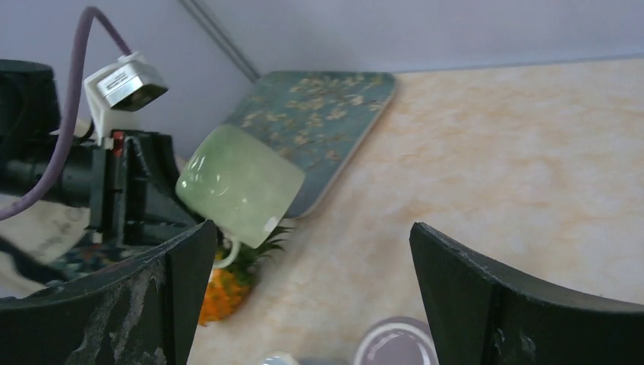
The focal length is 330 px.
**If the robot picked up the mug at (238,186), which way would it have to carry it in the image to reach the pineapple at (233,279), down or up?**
down

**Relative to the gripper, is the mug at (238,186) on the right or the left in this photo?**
left

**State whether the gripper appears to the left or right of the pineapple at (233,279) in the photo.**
right

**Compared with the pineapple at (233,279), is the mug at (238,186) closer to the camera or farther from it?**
closer

